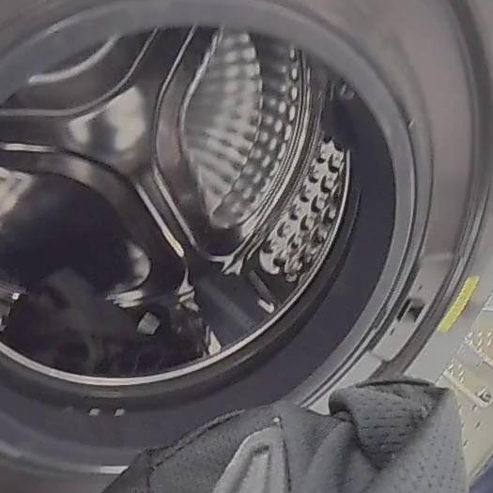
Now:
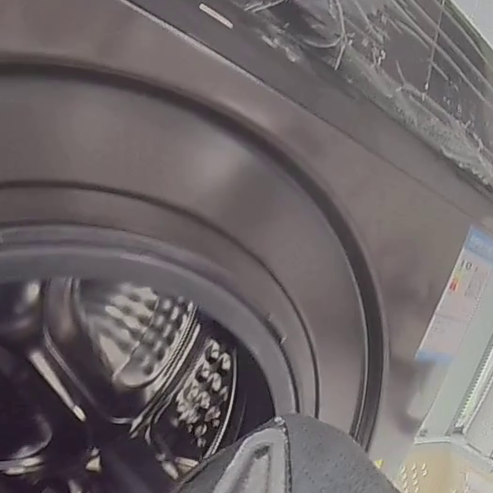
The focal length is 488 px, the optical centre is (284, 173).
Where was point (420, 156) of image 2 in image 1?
out of view
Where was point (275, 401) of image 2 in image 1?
[397, 191]
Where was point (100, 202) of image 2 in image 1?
out of view
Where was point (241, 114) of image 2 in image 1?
out of view
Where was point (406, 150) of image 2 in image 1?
out of view
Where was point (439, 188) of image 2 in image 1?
out of view
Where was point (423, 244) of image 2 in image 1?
out of view
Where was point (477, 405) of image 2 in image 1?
out of view
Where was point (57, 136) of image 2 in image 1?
out of view
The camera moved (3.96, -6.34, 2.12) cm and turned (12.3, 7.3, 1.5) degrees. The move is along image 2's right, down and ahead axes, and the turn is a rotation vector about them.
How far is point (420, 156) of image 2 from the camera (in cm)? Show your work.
Match in image 1: out of view, so can't triangulate
Depth by eye ≈ 30.8 cm
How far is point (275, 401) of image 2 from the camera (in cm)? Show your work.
Match in image 1: (397, 191)
Lens distortion: too large to triangulate
Depth by eye ≈ 28.8 cm
